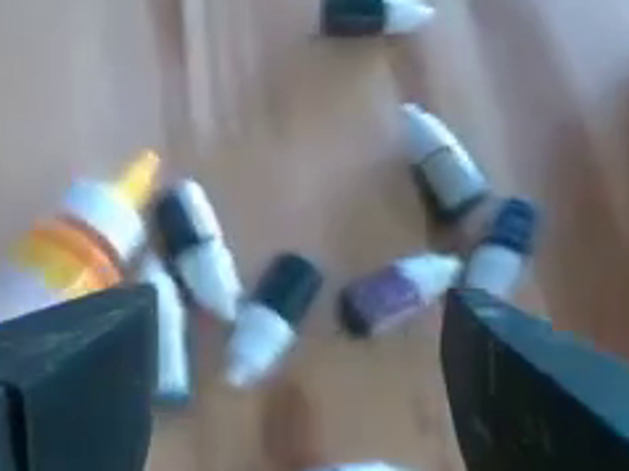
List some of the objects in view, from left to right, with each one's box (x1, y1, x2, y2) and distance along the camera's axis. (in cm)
1. small paint bottle: [153, 180, 243, 323], 28.7 cm
2. small paint bottle: [227, 254, 322, 389], 27.5 cm
3. small paint bottle: [338, 254, 462, 336], 29.0 cm
4. small paint bottle: [402, 103, 489, 225], 32.2 cm
5. small paint bottle: [462, 196, 539, 299], 30.6 cm

